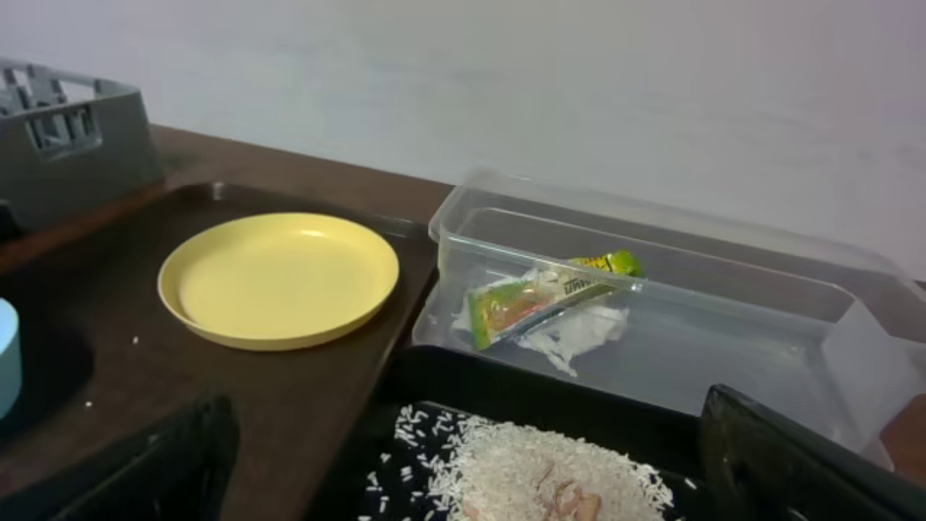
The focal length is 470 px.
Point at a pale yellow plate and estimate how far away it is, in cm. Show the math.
Pixel: (278, 281)
Edge pixels: (158, 281), (395, 281)
Size in pixels = 395 − 158 = 237 px
Actual size ≈ 18.1 cm
Depth = focal length × actual size ÷ size in pixels = 470 × 18.1 ÷ 237 = 35.9 cm
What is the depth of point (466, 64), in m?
0.549
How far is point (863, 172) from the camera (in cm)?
49.8
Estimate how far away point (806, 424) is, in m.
0.317
